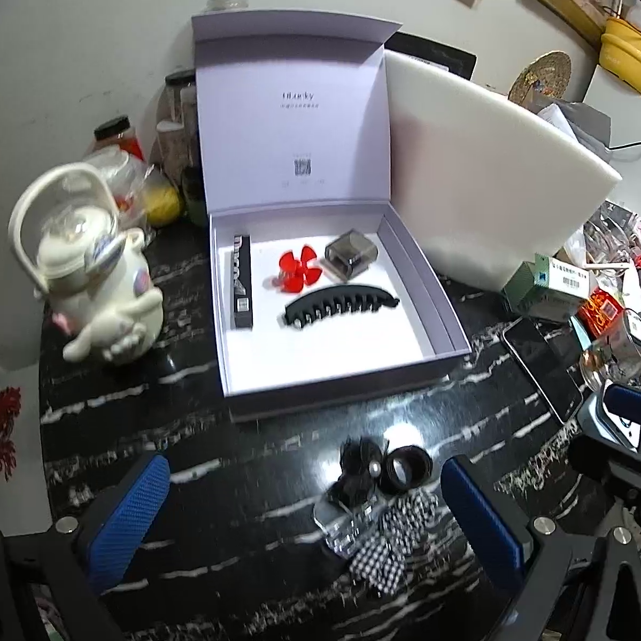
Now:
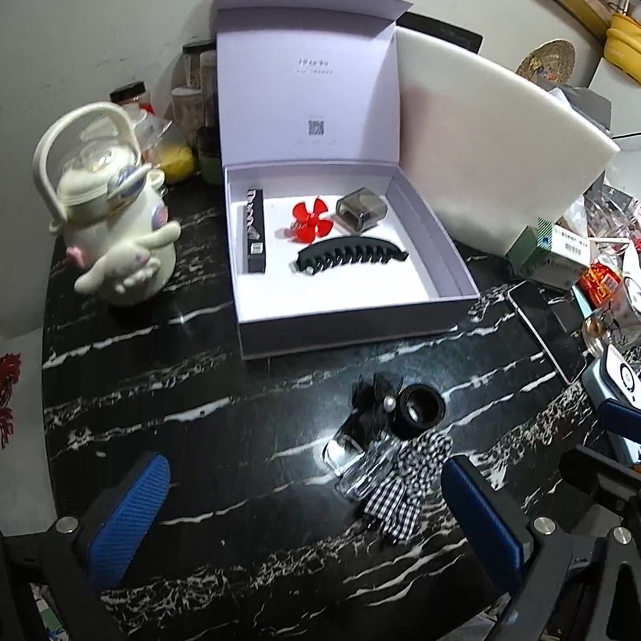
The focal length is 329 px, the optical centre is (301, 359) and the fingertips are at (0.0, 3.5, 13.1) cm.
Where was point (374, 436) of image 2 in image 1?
[359, 500]
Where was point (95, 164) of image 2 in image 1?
[71, 232]
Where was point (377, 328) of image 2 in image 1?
[365, 386]
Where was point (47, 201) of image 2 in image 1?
[26, 272]
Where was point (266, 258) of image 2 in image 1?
[253, 315]
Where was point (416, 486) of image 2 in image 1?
[401, 544]
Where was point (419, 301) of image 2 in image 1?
[407, 362]
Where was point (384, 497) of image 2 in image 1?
[369, 556]
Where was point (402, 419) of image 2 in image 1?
[388, 482]
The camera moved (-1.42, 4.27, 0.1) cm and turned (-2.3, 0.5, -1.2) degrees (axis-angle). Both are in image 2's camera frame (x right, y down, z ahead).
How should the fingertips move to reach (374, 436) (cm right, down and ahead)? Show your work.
In image 1: (359, 500)
Lens distortion: too large to triangulate
Estimated depth: about 23.2 cm
Right of the camera: about 5.3 cm
Down from the camera: about 5.6 cm
Offset = (right, down, depth) - fingertips = (5.3, 5.6, 23.2) - (0.0, 3.5, 13.1) = (5.3, 2.1, 10.1) cm
Would closing now pinch that exact spot? no
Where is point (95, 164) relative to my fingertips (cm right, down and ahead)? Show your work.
In image 1: (71, 232)
Lens distortion: too large to triangulate
Estimated depth: about 18.0 cm
Right of the camera: about -15.7 cm
Down from the camera: about -14.8 cm
Offset = (right, down, depth) - fingertips = (-15.7, -14.8, 18.0) - (0.0, 3.5, 13.1) = (-15.7, -18.3, 4.9) cm
Would closing now pinch that exact spot? no
